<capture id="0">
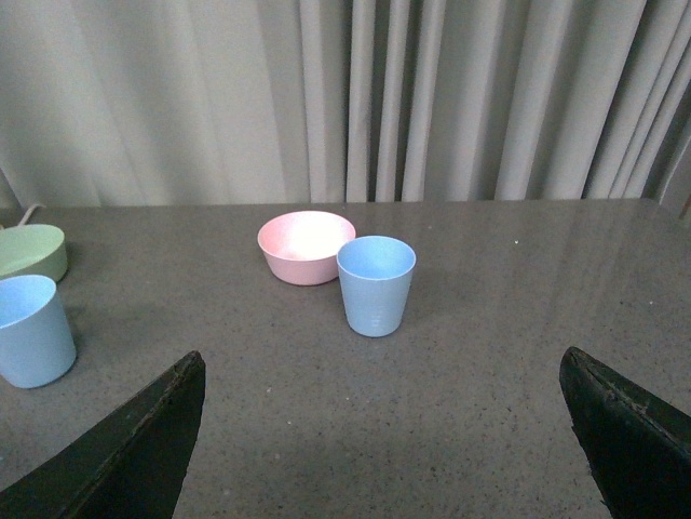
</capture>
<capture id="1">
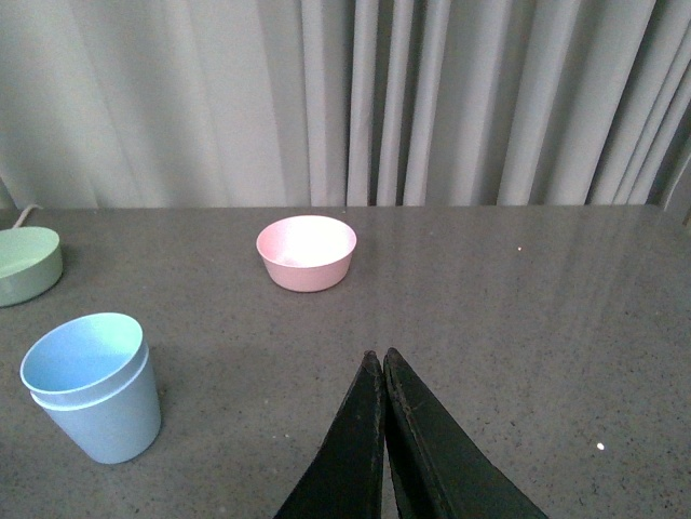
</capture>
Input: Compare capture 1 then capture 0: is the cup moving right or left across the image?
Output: Right.
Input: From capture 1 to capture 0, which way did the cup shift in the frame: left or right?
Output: Right.
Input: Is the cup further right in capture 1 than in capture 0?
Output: No.
